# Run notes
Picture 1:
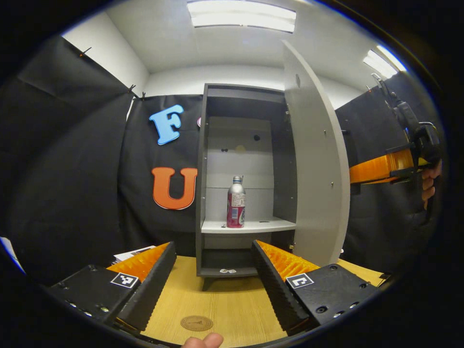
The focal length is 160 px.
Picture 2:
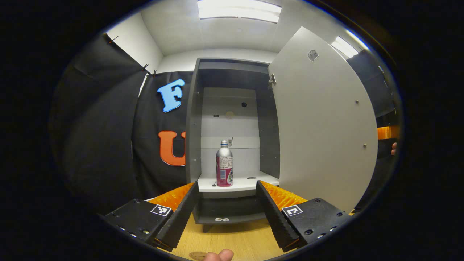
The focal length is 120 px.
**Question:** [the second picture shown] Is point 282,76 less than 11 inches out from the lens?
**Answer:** No

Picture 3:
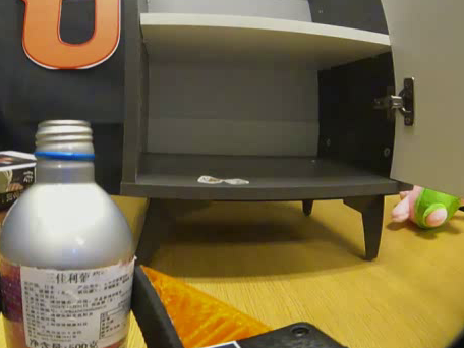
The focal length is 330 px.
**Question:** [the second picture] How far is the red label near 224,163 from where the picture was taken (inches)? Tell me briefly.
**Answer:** I'd say 15 inches.

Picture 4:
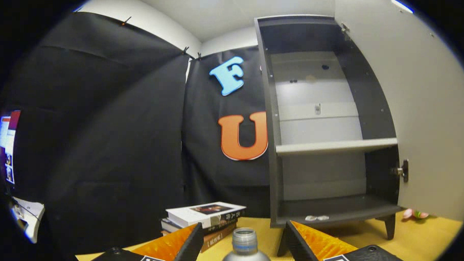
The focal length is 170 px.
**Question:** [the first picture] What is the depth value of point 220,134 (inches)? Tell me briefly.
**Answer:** I'd say 30 inches.

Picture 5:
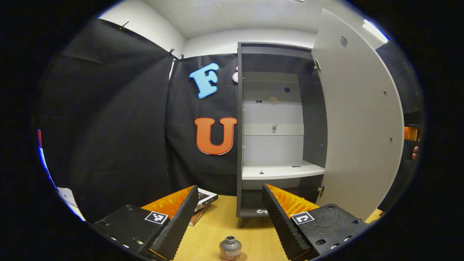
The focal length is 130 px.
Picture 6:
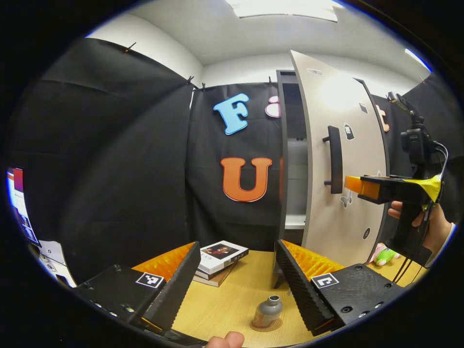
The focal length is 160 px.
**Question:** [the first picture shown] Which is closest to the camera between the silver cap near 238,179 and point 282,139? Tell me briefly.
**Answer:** The silver cap near 238,179, I think.

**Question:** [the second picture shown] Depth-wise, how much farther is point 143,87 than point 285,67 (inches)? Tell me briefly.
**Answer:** Just about 17 inches.

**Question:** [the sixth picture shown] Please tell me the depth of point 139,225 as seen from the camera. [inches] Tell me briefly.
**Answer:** The depth is 27 inches.

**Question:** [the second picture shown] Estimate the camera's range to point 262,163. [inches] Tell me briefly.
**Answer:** I'd estimate 23 inches.

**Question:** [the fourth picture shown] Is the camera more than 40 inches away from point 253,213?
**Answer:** No

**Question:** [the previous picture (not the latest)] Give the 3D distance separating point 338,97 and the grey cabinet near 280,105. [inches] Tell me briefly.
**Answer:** 14 inches or so.

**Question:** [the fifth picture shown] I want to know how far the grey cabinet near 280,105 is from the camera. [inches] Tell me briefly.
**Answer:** Looks like 26 inches.

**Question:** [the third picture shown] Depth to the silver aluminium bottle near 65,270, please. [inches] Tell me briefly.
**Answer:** The silver aluminium bottle near 65,270 sits about 4 inches away.

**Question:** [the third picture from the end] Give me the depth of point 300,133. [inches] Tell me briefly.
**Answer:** Approximately 23 inches.

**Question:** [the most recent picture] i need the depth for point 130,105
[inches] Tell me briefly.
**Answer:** About 24 inches.

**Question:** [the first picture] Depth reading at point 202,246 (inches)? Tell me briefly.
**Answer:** About 19 inches from the camera.

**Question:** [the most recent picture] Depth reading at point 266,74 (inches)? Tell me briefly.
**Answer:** 53 inches from the camera.

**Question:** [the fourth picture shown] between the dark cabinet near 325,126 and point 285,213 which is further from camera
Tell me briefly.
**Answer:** That's the dark cabinet near 325,126.

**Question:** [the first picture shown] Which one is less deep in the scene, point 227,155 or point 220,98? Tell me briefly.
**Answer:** Point 220,98, by the look of it.

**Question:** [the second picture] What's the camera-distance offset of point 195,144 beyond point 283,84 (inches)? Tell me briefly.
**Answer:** 3 inches farther.

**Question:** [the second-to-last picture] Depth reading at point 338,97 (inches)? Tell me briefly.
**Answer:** It's about 12 inches away.

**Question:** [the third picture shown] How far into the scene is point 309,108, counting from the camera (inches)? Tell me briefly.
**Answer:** 24 inches.

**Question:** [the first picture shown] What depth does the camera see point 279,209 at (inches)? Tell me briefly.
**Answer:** The camera is 26 inches from point 279,209.

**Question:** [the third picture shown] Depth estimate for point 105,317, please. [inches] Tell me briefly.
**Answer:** I'd say 4 inches.

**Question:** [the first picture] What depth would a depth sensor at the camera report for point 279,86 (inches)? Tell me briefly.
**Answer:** The camera is 61 inches from point 279,86.

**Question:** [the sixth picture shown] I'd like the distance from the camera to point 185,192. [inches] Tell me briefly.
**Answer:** Approximately 39 inches.

